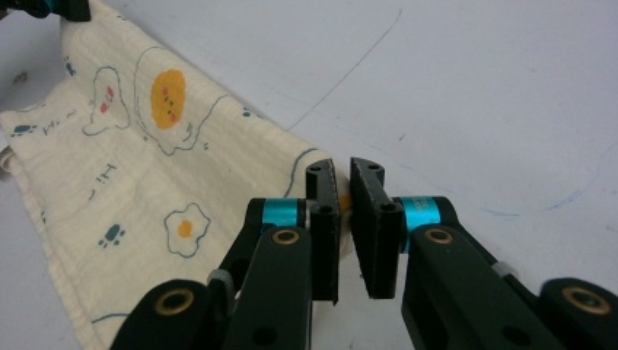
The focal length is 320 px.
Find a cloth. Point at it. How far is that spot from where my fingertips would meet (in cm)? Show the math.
Where the fingertips would meet: at (333, 193), depth: about 11.2 cm
Cloth: at (142, 162), depth: about 20.8 cm
Ahead = object depth - fingertip depth = 20.8 - 11.2 = 9.6 cm
Right of the fingertips: about -11.9 cm
Down from the fingertips: about -1.4 cm
Straight-line distance = sqrt(ahead^2 + right^2 + down^2) = sqrt(9.6^2 + (-11.9)^2 + (-1.4)^2) = 15.4 cm
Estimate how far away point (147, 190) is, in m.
0.194
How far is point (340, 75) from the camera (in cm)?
19.6
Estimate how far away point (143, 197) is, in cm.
19.2
